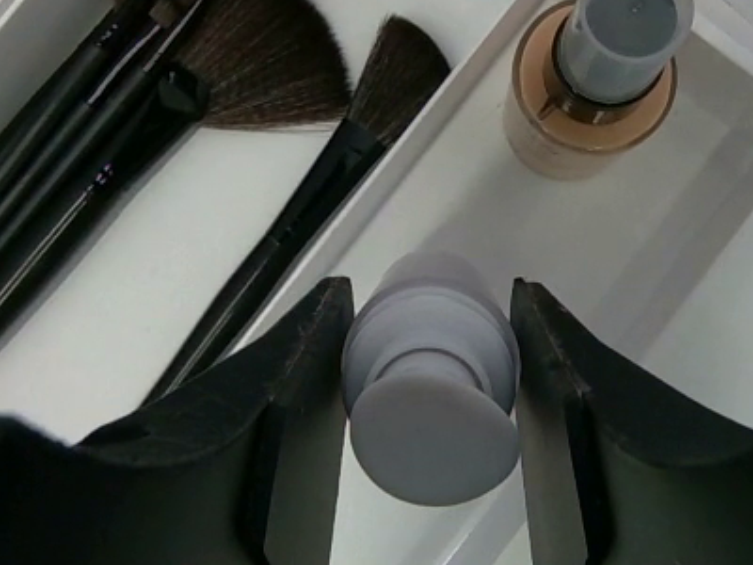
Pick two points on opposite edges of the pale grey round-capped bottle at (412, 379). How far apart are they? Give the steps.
Actual span ≈ 2.7 cm
Edges: (343, 379), (518, 379)
Span in the image = 518 − 343 = 175 px
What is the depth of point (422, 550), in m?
0.20
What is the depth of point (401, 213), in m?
0.21
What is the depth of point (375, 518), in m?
0.21
